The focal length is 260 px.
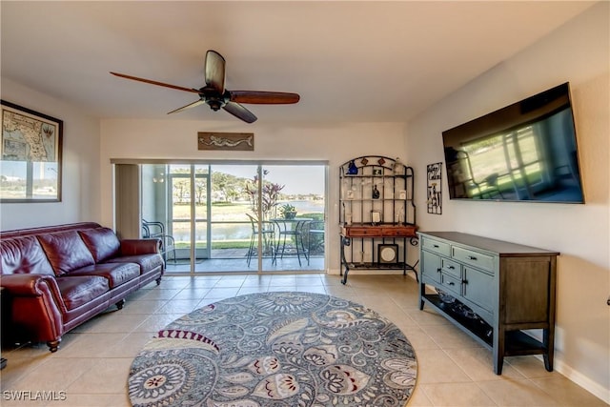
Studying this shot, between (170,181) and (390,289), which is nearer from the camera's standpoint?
(390,289)

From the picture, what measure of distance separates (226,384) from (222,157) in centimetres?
351

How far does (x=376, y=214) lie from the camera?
4.60 metres

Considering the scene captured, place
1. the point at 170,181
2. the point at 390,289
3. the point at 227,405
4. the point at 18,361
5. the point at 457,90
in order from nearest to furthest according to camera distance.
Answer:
the point at 227,405, the point at 18,361, the point at 457,90, the point at 390,289, the point at 170,181

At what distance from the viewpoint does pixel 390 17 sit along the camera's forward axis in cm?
192

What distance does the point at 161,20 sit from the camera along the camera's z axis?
77.7 inches

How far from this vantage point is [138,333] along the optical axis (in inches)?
104

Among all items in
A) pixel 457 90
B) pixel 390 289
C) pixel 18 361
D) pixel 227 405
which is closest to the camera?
pixel 227 405

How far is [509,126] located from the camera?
2.31 metres

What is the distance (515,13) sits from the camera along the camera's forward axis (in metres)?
1.89

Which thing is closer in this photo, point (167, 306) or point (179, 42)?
point (179, 42)

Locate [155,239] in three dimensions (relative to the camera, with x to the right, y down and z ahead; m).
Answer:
(-2.33, 0.57, 4.12)

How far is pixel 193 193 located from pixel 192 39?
9.70 ft

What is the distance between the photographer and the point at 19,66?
8.78 feet

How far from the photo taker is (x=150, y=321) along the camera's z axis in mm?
2896

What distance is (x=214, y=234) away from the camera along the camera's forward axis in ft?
16.4

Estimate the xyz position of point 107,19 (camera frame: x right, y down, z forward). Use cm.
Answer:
(-147, -137, 197)

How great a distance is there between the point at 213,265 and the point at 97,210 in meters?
2.12

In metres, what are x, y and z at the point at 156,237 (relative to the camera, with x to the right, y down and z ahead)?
(-2.71, 0.63, 4.82)

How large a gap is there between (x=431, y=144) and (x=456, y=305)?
89.2 inches

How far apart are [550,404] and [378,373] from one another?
3.59 feet

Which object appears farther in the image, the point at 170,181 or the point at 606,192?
the point at 170,181

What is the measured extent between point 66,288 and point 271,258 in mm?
2949
